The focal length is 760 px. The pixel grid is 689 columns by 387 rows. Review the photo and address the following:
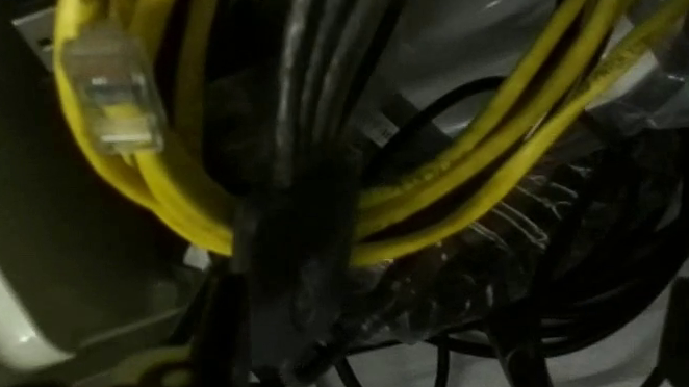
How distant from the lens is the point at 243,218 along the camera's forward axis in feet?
0.48

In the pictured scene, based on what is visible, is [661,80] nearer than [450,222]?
No

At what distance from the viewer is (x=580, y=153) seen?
28.2cm

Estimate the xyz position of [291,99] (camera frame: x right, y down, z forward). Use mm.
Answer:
(-10, -17, 141)

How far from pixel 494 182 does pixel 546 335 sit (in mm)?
157

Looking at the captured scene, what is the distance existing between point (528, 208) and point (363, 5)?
0.18 metres

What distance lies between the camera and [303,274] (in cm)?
15.9

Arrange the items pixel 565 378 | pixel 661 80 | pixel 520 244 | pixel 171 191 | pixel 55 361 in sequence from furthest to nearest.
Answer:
1. pixel 565 378
2. pixel 520 244
3. pixel 661 80
4. pixel 55 361
5. pixel 171 191

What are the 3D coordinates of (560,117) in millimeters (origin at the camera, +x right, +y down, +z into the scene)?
(56, -20, 202)

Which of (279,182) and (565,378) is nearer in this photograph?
(279,182)

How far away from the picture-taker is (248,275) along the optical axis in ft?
0.49

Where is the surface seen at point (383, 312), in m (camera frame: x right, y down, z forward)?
(0.014, 0.045, 0.283)

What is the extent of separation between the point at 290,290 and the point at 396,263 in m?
0.13

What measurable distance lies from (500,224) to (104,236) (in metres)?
0.16

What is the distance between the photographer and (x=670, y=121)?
257mm

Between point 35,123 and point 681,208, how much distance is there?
242mm

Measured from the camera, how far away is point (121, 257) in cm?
20.6

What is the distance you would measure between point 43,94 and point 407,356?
235 mm

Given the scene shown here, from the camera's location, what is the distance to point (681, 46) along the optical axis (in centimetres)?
23.6

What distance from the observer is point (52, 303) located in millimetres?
175

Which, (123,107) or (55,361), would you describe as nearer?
(123,107)

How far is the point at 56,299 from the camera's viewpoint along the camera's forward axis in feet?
0.58

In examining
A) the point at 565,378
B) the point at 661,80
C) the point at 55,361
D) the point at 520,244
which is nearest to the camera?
the point at 55,361
